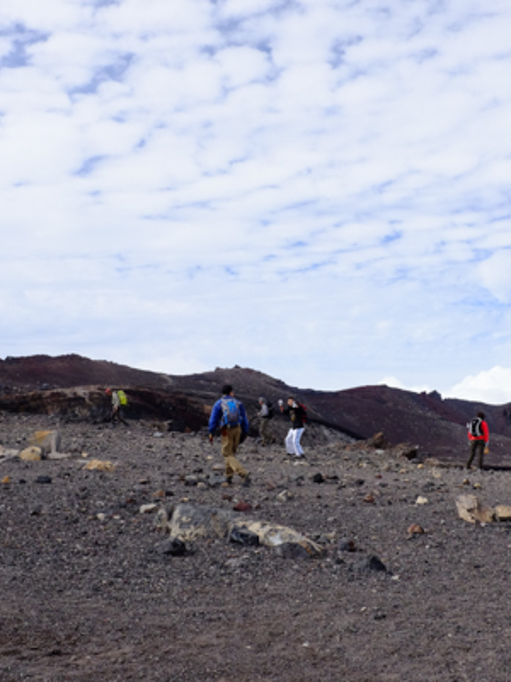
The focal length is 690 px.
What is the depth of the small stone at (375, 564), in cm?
818.8
